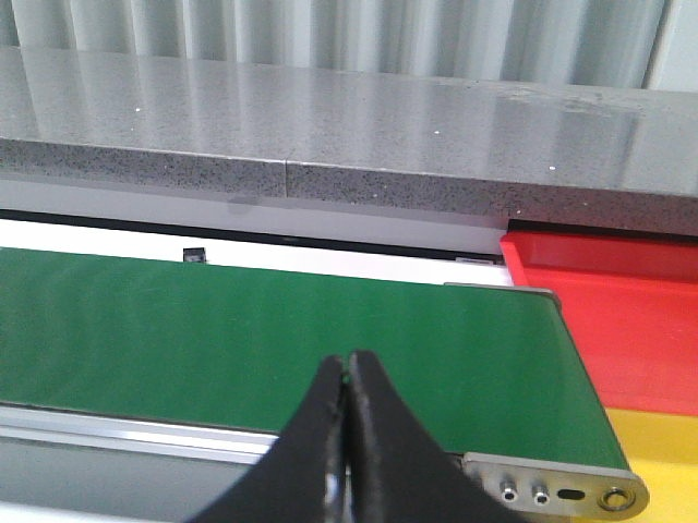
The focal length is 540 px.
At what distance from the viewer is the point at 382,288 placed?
0.37 metres

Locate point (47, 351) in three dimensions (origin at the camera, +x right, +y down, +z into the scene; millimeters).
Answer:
(-162, 56, 295)

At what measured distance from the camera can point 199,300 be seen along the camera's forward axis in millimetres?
346

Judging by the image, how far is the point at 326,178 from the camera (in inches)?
20.58

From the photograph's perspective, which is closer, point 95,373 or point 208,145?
point 95,373

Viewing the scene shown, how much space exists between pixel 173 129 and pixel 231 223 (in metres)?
0.13

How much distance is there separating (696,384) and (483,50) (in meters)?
0.72

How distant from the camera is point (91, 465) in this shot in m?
0.27

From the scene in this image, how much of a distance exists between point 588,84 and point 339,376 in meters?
1.02

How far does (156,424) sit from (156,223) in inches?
14.72

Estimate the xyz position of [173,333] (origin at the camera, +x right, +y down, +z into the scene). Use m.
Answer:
(-0.100, 0.049, 0.313)

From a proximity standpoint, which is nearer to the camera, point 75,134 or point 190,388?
point 190,388

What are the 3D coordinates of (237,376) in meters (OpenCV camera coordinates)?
(-0.057, 0.067, 0.283)

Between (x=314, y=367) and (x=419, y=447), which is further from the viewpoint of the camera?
(x=314, y=367)

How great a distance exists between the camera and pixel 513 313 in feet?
1.14

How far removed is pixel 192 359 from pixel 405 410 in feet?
0.75

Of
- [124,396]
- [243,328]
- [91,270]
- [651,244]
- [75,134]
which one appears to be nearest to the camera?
[124,396]

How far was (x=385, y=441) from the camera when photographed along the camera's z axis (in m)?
0.08

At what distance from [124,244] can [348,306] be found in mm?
318

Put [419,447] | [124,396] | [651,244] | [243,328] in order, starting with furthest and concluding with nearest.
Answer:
[651,244] > [243,328] > [124,396] > [419,447]

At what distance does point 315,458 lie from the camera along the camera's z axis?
0.244 feet

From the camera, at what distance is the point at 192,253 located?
518mm

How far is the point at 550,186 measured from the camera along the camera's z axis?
494 millimetres
